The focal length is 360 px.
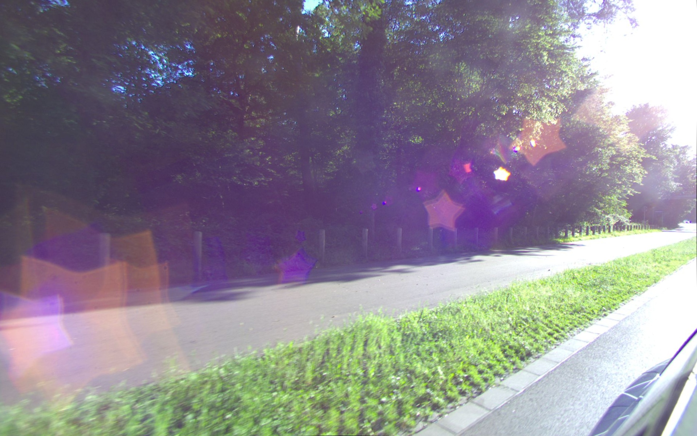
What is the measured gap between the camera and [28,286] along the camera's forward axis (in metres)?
5.77

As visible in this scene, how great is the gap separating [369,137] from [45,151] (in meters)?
8.30

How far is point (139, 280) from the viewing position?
664cm

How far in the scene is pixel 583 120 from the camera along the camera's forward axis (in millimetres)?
21551

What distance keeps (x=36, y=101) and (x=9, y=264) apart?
3.26 meters

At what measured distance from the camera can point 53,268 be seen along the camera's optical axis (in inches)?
259

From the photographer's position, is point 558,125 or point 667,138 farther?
point 667,138

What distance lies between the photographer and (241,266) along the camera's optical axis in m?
8.11

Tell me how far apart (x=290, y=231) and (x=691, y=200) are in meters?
102

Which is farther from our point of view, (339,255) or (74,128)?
(339,255)

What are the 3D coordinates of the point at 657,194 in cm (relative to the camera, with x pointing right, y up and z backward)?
(5374, 313, -6174)

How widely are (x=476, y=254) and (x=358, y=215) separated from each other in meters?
4.33

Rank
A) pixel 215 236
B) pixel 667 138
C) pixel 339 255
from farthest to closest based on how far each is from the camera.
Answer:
pixel 667 138, pixel 339 255, pixel 215 236

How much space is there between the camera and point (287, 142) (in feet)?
57.0

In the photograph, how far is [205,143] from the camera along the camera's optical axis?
1167 cm

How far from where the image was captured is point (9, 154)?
31.6 ft

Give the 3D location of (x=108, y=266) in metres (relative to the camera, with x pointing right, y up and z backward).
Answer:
(-4.25, -0.91, -6.51)

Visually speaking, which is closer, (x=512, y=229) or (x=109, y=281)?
(x=109, y=281)

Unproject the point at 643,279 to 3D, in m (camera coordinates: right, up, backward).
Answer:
(7.13, -1.51, -8.58)

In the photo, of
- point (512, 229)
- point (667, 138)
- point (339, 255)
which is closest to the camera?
point (339, 255)

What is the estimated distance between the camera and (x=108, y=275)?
6499 millimetres

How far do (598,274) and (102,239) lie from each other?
1086 centimetres

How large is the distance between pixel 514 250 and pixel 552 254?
1.29 metres
